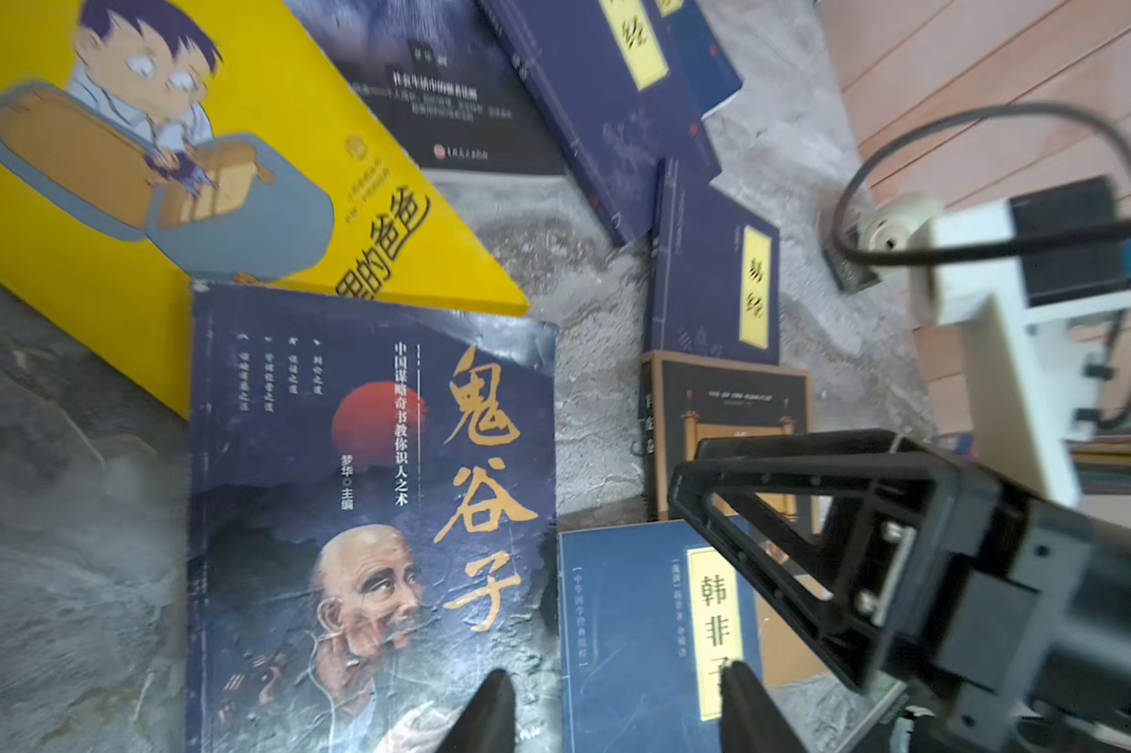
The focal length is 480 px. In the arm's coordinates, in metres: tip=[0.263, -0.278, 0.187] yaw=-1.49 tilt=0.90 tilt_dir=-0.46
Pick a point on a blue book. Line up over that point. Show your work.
Blue book: at (627, 641)
Where the gripper would land: (435, 609)
Offset right in the picture ≈ 0.108 m
Offset up in the picture ≈ -0.023 m
Picture right, in the arm's axes = (cos(yaw), sin(yaw)) = (cos(-1.49), sin(-1.49)) = (0.081, -0.997)
Picture up, in the arm's axes = (-sin(yaw), cos(yaw)) = (0.997, 0.081)
Move = offset right × picture right + offset up × picture up = 0.108 × (0.081, -0.997) + (-0.023) × (0.997, 0.081) = (-0.014, -0.110) m
Target = tip + move = (0.263, -0.278) + (-0.014, -0.110) = (0.249, -0.388) m
Distance to move = √((-0.014)² + (-0.110)²) = 0.111 m
Lined up already (within 0.02 m)? 0.111 ≥ 0.02, so no
